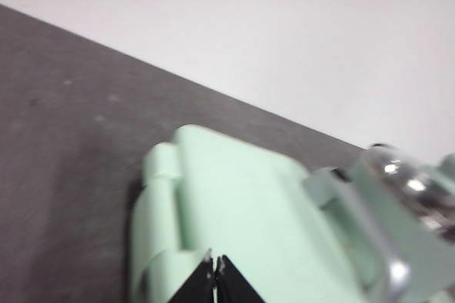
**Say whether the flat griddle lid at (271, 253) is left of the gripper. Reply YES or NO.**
NO

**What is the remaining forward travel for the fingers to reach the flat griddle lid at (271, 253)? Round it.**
11 cm

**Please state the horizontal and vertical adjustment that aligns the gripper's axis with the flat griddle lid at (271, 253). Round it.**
4 cm right / 6 cm down

